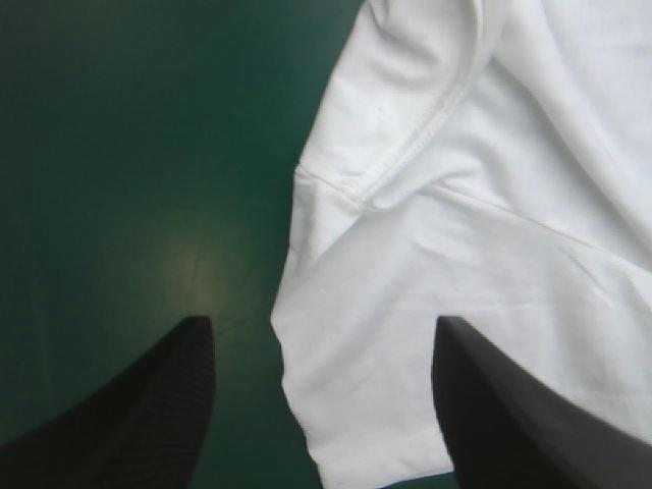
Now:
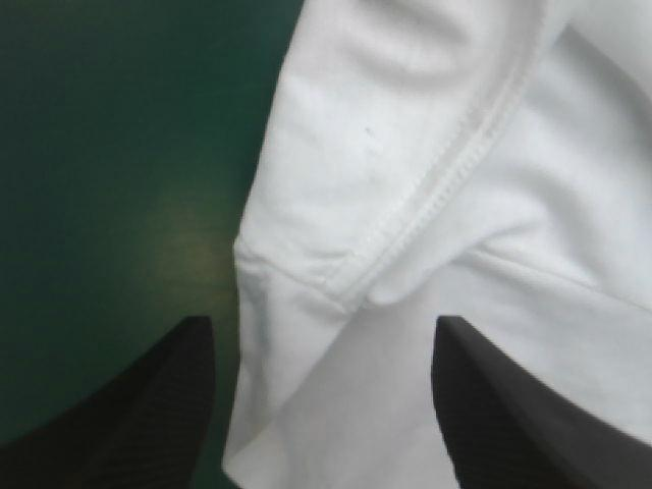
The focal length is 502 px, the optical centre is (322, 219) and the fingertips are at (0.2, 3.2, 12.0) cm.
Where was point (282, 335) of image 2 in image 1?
[322, 216]
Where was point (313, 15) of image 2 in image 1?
[353, 47]
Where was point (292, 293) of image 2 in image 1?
[329, 194]
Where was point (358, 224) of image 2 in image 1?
[370, 158]
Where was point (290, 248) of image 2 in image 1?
[331, 169]
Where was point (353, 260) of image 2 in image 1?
[365, 177]
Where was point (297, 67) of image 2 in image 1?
[342, 73]
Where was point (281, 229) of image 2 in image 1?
[326, 159]
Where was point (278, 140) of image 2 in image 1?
[328, 110]
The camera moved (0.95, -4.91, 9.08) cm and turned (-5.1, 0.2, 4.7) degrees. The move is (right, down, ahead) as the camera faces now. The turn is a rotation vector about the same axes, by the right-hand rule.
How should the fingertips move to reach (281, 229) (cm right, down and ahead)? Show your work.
Match in image 1: (326, 159)
Lens distortion: small
Corrected for the turn = (326, 159) rotated by (5.1, -0.2, -4.7) degrees = (317, 113)
Parallax in y = 113 − 229 = -116 px
Pixels from centre = 113 − 219 = -106 px
Depth = (focal length × move down − pixels from centre × move ahead) / parallax = (502 × (-4.91) − (-106) × 9.08) / (-116) = (-2464.82 − (-962.48)) / (-116) = -1502.34 / (-116) = 13.0 cm
Right of the camera = (x − centre x) × depth / focal length = (281 − 322) × 13.0 / 502 = -1.1 cm
Down from the camera = (y − centre y) × depth / focal length = (229 − 219) × 13.0 / 502 = 0.3 cm
From the fingertips = (right, down, depth) − fingertips = (-1.1, 0.3, 13.0) − (0.2, 3.2, 12.0) = (-1.3, -2.9, 1.0) cm
Between the fingers? no
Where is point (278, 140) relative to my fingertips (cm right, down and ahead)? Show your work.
Match in image 1: (328, 110)
Lens distortion: small
Corrected for the turn = (328, 110) rotated by (5.1, -0.2, -4.7) degrees = (315, 62)
Parallax in y = 62 − 140 = -78 px
Pixels from centre = 62 − 219 = -157 px
Depth = (focal length × move down − pixels from centre × move ahead) / parallax = (502 × (-4.91) − (-157) × 9.08) / (-78) = (-2464.82 − (-1425.56)) / (-78) = -1039.26 / (-78) = 13.3 cm
Right of the camera = (x − centre x) × depth / focal length = (278 − 322) × 13.3 / 502 = -1.2 cm
Down from the camera = (y − centre y) × depth / focal length = (140 − 219) × 13.3 / 502 = -2.1 cm
From the fingertips = (right, down, depth) − fingertips = (-1.2, -2.1, 13.3) − (0.2, 3.2, 12.0) = (-1.4, -5.3, 1.3) cm
Between the fingers? no
